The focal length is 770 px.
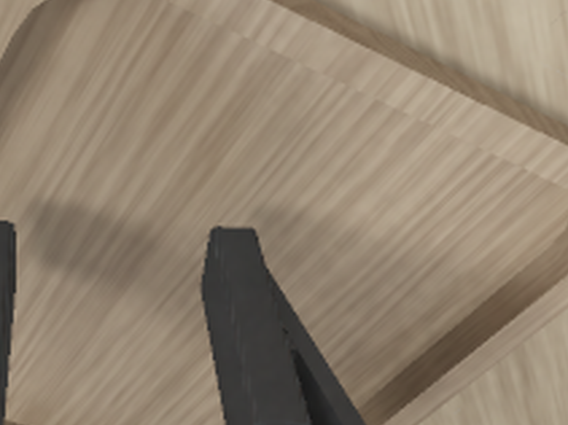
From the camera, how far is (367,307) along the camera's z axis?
0.19m

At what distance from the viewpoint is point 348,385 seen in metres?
0.21

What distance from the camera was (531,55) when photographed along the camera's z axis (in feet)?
0.51

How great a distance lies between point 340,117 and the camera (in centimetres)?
15.1

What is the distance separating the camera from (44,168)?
0.14 metres

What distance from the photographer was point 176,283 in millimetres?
173

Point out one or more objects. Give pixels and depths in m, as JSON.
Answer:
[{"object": "tray", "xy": [187, 151], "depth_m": 0.150}]

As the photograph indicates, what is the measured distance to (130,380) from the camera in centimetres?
19.3

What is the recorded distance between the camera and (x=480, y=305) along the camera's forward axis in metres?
0.19
